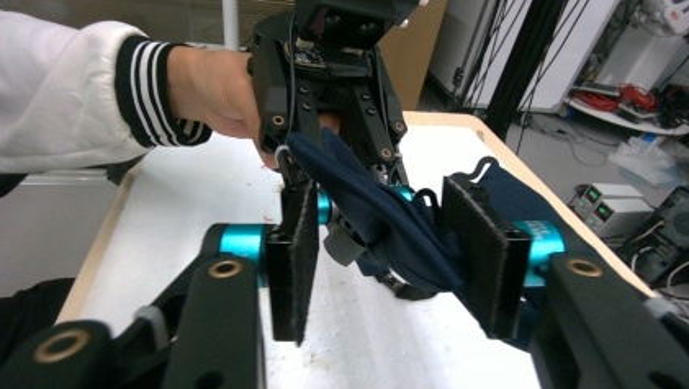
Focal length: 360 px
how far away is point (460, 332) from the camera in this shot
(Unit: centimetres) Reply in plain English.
The distance from the camera to point (460, 332) is 30.8 cm.

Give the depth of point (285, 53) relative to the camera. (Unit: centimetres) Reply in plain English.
From the viewpoint of this photo, point (285, 53) is 18.1 cm away.

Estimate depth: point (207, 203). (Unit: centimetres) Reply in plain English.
The estimated depth of point (207, 203) from the camera is 38.8 cm.

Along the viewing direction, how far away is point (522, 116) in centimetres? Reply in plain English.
From the lens, point (522, 116) is about 235.4 cm away.

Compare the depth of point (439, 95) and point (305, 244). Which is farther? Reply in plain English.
As for point (439, 95) and point (305, 244), the farther away is point (439, 95).

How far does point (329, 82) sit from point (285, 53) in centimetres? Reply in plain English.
The estimated distance from point (329, 82) to point (285, 53) is 2.7 cm.

